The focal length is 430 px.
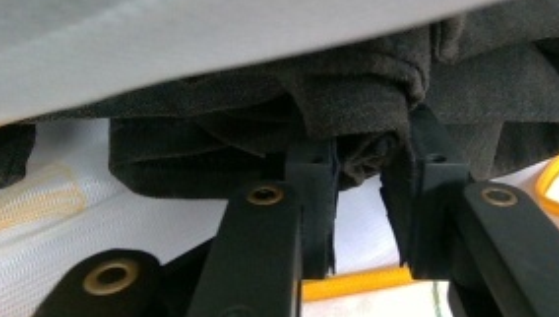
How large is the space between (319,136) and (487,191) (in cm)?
3.4

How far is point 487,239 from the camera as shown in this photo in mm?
61

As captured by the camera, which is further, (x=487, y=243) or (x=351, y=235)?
(x=351, y=235)

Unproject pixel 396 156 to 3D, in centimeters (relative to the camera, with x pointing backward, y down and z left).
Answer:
(-8.9, 0.0, -2.5)

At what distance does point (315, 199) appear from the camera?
0.08 m

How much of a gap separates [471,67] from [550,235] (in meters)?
0.06

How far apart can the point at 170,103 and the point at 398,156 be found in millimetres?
57

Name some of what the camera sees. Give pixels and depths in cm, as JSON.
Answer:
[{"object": "dark cloth", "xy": [506, 83], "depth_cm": 10.6}]

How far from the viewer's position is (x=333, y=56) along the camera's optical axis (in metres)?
0.09

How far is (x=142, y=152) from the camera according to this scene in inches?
4.46

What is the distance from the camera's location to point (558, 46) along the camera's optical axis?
0.11 m

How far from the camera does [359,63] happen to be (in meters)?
0.08

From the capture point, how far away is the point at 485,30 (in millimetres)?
101

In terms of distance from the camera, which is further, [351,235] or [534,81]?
[351,235]

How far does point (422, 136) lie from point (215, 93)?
0.05 meters

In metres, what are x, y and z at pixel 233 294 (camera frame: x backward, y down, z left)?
(-0.056, 0.017, 0.006)

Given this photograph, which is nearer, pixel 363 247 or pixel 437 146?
pixel 437 146

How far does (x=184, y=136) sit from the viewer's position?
0.12m
